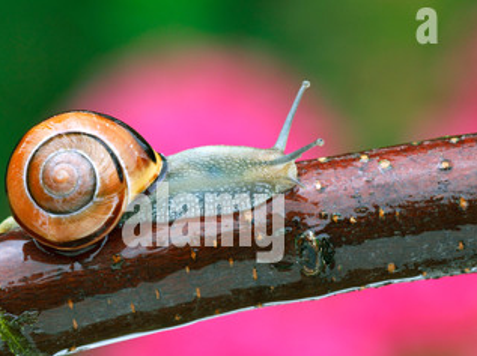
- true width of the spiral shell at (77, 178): 0.8 inches
